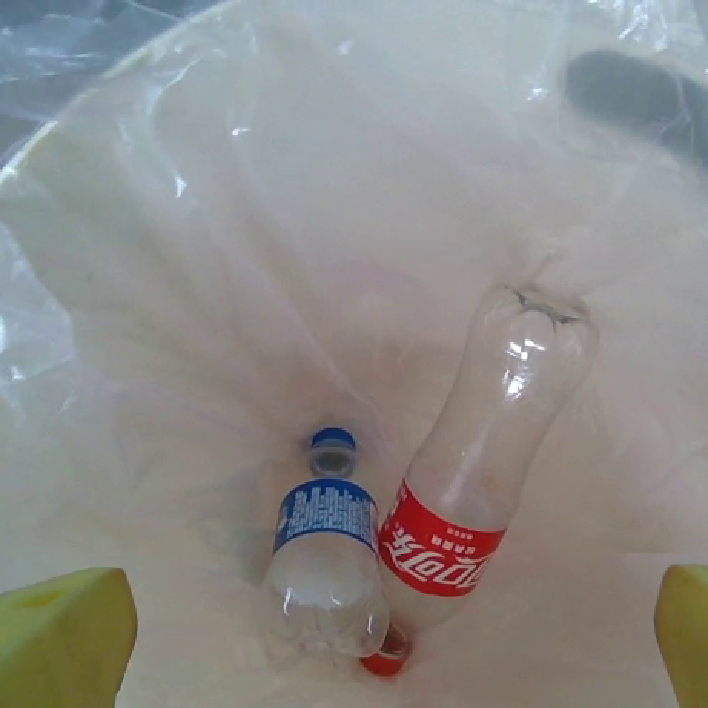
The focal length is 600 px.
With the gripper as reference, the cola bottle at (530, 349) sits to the right.
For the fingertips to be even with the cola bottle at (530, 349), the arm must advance twenty centimetres.
